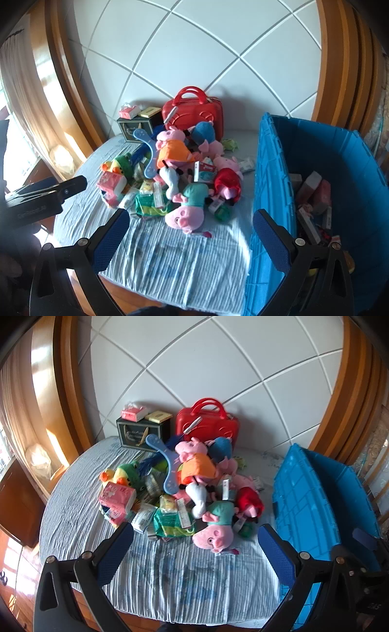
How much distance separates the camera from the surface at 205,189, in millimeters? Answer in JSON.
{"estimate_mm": 497}
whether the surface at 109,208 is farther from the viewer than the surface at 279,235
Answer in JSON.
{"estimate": true}
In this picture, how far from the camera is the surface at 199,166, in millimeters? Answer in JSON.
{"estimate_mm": 509}
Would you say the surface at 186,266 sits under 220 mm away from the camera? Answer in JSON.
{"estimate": false}
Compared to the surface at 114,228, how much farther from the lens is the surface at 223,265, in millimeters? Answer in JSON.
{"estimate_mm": 287}
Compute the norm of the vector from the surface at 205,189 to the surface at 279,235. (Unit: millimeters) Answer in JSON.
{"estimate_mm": 426}
